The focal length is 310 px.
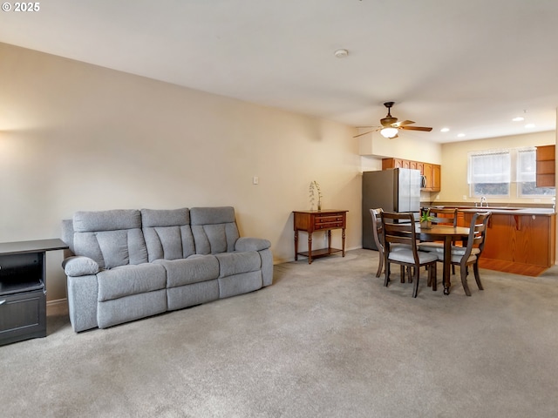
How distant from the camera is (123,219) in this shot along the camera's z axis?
3.34 m

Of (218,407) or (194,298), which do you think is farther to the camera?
(194,298)

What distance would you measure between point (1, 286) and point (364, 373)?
2847 millimetres

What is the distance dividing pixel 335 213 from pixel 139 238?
10.4 ft

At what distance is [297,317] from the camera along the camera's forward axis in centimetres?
291

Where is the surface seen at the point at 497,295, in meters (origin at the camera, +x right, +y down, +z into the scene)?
(2.44, 0.97, 3.50)

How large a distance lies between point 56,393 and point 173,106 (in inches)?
124

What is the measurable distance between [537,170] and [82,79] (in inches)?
293

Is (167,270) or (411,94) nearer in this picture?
(167,270)

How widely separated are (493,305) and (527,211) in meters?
3.02

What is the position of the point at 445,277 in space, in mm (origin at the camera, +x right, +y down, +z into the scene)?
(1889, 774, 3545)

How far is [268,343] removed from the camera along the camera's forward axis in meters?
2.40

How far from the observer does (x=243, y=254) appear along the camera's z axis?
3.58 meters

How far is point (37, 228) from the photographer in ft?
10.1

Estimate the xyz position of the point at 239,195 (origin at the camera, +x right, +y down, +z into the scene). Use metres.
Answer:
(-0.58, -0.20, 4.59)

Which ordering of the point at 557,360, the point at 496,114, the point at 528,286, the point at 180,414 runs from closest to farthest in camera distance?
1. the point at 180,414
2. the point at 557,360
3. the point at 528,286
4. the point at 496,114

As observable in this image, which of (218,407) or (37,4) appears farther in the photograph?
(37,4)

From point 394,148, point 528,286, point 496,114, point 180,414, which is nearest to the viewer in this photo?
point 180,414

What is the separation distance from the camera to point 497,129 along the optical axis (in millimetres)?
6434

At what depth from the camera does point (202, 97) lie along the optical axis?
4.18 metres

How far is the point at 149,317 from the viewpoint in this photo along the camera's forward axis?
9.53ft

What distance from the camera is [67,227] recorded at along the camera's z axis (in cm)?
309

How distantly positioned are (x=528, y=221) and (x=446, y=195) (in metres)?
3.28
